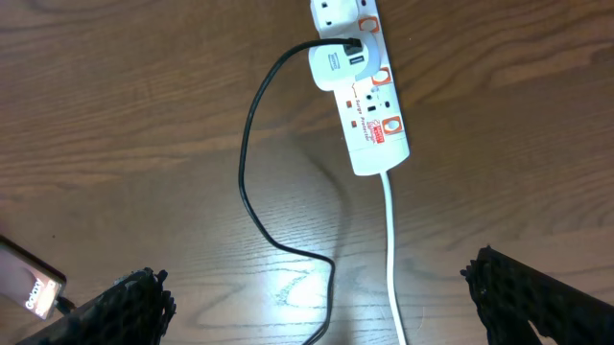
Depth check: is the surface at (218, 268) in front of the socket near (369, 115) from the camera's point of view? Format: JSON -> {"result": false}
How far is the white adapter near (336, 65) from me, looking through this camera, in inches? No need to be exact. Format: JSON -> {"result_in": 12}
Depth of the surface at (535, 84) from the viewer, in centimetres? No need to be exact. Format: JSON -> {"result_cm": 34}
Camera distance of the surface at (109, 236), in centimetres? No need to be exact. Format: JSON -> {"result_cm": 44}
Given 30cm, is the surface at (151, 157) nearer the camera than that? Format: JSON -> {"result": false}
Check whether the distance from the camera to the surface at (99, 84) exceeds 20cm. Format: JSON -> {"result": true}
